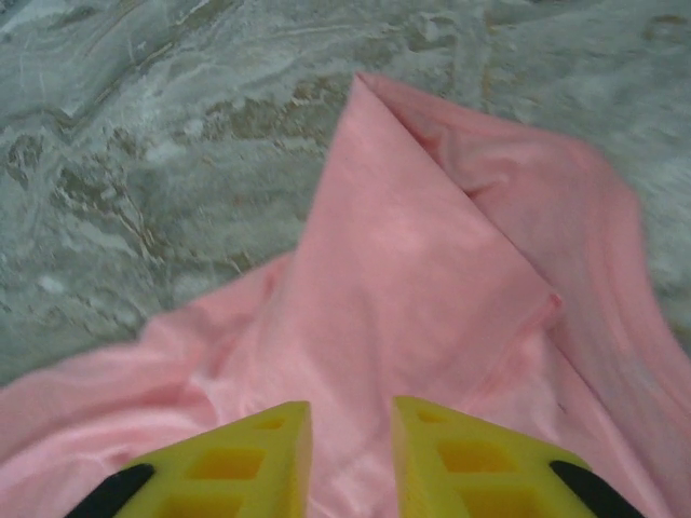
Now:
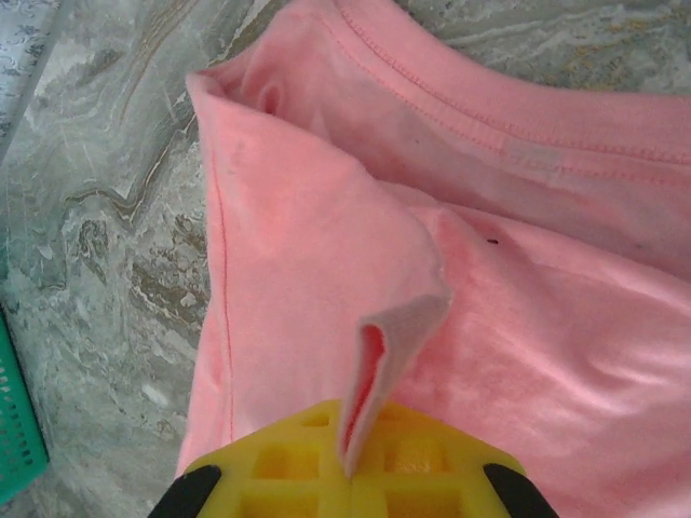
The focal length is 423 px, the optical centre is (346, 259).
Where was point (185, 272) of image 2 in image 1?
[111, 171]
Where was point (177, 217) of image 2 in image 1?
[115, 129]
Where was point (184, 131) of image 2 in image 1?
[138, 67]
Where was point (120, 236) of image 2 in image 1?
[55, 147]
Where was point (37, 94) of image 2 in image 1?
[3, 30]
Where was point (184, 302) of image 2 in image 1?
[103, 195]
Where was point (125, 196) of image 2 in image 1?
[71, 114]
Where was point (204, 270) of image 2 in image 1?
[129, 168]
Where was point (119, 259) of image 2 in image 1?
[49, 166]
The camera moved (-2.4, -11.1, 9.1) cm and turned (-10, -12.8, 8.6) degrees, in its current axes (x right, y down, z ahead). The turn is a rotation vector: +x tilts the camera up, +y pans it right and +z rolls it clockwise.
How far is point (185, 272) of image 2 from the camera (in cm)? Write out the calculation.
Match in image 1: (111, 171)
Lens distortion: small
Without the rotation = (111, 171) rotated by (10, 12.8, -8.6) degrees = (200, 131)
Parallax in y = 131 - 272 = -141 px
Pixels from centre = 131 - 259 = -128 px
Depth = (focal length * move down - pixels from centre * move ahead) / parallax = (423 * (-11.1) - (-128) * 9.1) / (-141) = (-4695.3 - (-1164.8)) / (-141) = -3530.5 / (-141) = 25.0 cm
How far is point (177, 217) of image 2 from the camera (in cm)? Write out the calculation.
Match in image 1: (115, 129)
Lens distortion: small
Without the rotation = (115, 129) rotated by (10, 12.8, -8.6) degrees = (195, 89)
Parallax in y = 89 - 217 = -128 px
Pixels from centre = 89 - 259 = -170 px
Depth = (focal length * move down - pixels from centre * move ahead) / parallax = (423 * (-11.1) - (-170) * 9.1) / (-128) = (-4695.3 - (-1547)) / (-128) = -3148.3 / (-128) = 24.6 cm
